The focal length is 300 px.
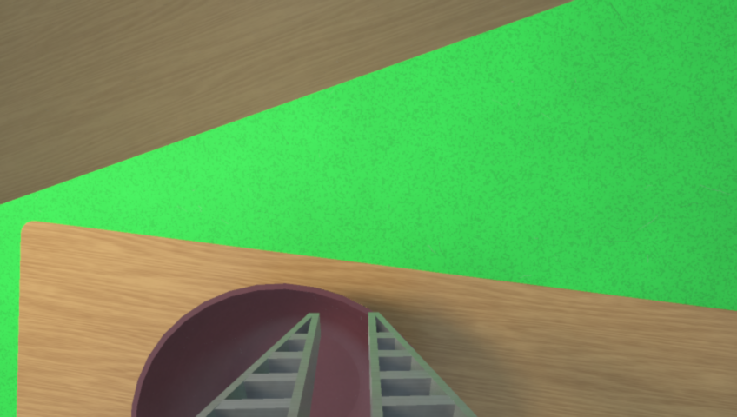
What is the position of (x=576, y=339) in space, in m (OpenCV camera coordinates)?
(0.140, 0.088, 0.201)

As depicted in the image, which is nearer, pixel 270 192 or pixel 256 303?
pixel 256 303

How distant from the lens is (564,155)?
0.637 feet

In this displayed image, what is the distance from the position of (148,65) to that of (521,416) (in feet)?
4.32

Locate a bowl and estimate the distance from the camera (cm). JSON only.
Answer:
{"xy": [243, 338], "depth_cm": 20.2}

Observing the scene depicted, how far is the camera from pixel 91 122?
3.366 ft

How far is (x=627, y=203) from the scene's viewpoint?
0.19 meters

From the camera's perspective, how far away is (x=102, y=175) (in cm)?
21.2

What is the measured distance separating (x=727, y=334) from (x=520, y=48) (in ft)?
0.76

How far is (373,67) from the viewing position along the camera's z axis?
96.2cm

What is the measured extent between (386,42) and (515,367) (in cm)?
98.8

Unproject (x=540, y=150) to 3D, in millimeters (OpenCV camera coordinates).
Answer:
(112, -38, 195)

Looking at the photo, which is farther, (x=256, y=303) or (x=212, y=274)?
(x=212, y=274)

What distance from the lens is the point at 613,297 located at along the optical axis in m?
0.20

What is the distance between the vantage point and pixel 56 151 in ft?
3.41

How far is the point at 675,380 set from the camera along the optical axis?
0.655 ft

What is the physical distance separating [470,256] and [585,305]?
0.08 metres
